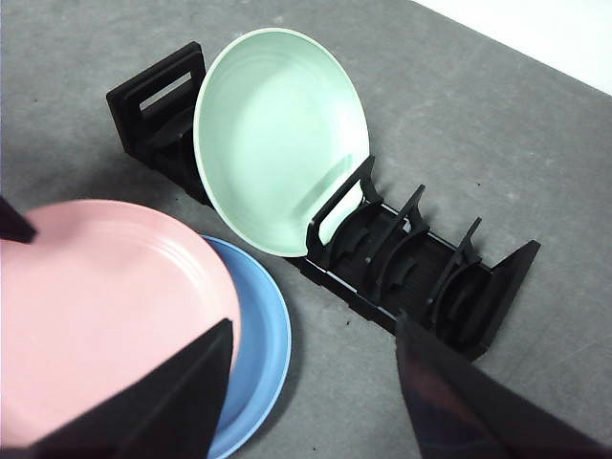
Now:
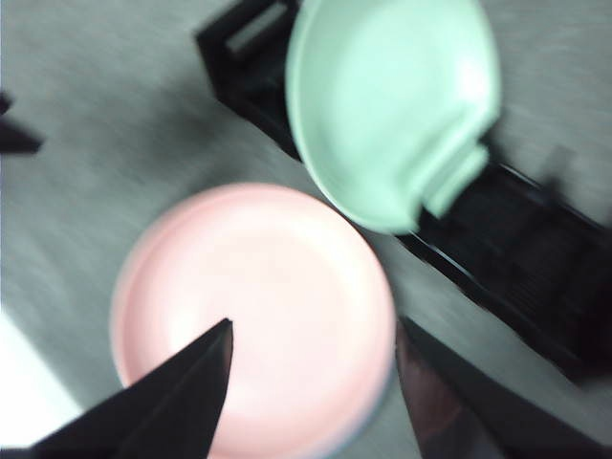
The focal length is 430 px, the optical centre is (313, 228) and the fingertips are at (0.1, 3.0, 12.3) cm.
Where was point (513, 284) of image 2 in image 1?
[388, 295]
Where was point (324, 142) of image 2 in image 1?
[229, 185]
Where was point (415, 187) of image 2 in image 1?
[308, 221]
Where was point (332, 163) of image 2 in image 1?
[236, 202]
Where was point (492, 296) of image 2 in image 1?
[372, 305]
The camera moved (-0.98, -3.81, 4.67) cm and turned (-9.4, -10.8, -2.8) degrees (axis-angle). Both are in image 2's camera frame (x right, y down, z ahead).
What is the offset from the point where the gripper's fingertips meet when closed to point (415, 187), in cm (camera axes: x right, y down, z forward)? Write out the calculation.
Same point in image 1: (308, 221)
Lens distortion: small
With the camera's turn undone = (308, 221) rotated by (9.4, 10.8, 2.8) degrees = (393, 151)
Disparity in y = 151 - 187 = -36 px
Pixels from centre = 151 - 228 = -77 px
Depth = (focal length * move down - pixels from centre * move ahead) / disparity = (430 * (-3.81) - (-77) * 4.67) / (-36) = (-1638.3 - (-359.59)) / (-36) = -1278.71 / (-36) = 35.5 cm
Right of the camera = (x - centre x) * depth / focal length = (415 - 313) * 35.5 / 430 = 8.4 cm
Down from the camera = (y - centre y) * depth / focal length = (187 - 228) * 35.5 / 430 = -3.4 cm
From the fingertips = (right, down, depth) - fingertips = (8.4, -3.4, 35.5) - (0.1, 3.0, 12.3) = (8.3, -6.4, 23.2) cm
If I closed now, would that point be between the fingertips? no
